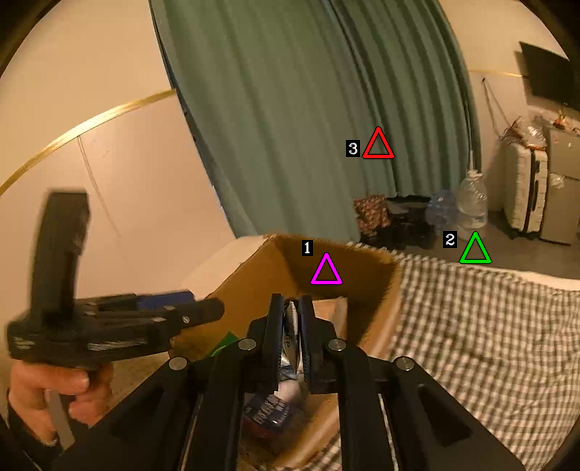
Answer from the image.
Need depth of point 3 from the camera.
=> 161.8 cm
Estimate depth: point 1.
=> 34.0 cm
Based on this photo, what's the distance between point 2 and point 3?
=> 112.1 cm
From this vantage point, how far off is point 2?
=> 103.3 cm
